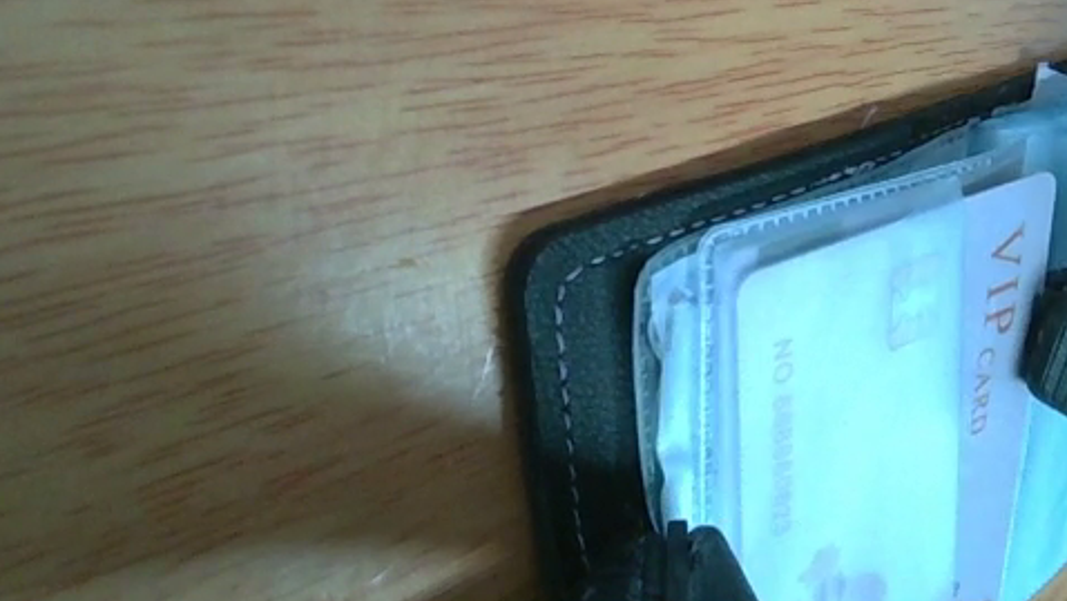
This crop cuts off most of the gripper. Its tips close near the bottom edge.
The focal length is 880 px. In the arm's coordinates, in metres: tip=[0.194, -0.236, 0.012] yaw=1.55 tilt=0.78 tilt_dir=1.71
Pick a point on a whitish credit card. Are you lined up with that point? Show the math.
Whitish credit card: pixel (887, 427)
Spot straight below the gripper: (621, 546)
Gap right in the picture ~ 0.037 m
Gap up in the picture ~ 0.006 m
Picture right, in the arm's axes = (cos(yaw), sin(yaw)) = (cos(1.55), sin(1.55)) = (0.021, 1.000)
Picture up, in the arm's axes = (-sin(yaw), cos(yaw)) = (-1.000, 0.021)
Move = gap right * picture right + gap up * picture up = 0.037 * (0.021, 1.000) + 0.006 * (-1.000, 0.021) = (-0.005, 0.037) m
Target = tip + move = (0.194, -0.236) + (-0.005, 0.037) = (0.189, -0.199) m
Length of the move = sqrt((-0.005)**2 + 0.037**2) = 0.037 m
Lined up (within 0.02 m)? 0.037 >= 0.02, so no
